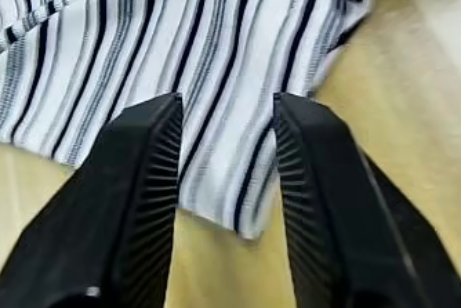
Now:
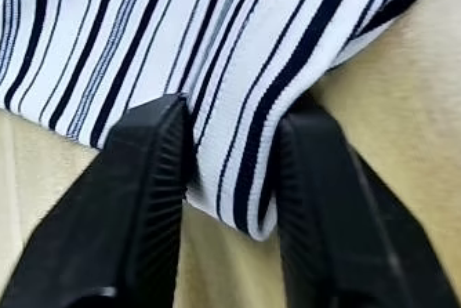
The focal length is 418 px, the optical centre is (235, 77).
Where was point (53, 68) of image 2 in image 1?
[51, 107]
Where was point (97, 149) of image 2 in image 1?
hidden
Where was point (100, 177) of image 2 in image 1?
on the gripper
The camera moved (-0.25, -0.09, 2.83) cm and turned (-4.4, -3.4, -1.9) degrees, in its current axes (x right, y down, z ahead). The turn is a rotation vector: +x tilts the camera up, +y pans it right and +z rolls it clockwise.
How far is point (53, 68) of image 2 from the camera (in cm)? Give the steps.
In image 1: (51, 107)
Lens distortion: small
Corrected for the turn = (51, 107) rotated by (4.4, 3.4, 1.9) degrees = (80, 69)
Parallax in x = 80 − 53 = 27 px
Pixels from centre = 80 − 235 = -155 px
Depth = (focal length × move right − pixels from centre × move ahead) / parallax = (418 × (-0.25) − (-155) × 2.83) / 27 = (-104.5 − (-438.65)) / 27 = 334.15 / 27 = 12.4 cm
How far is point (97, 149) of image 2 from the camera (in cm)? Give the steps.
In image 1: hidden, so can't triangulate
Estimated depth ≈ 10.9 cm
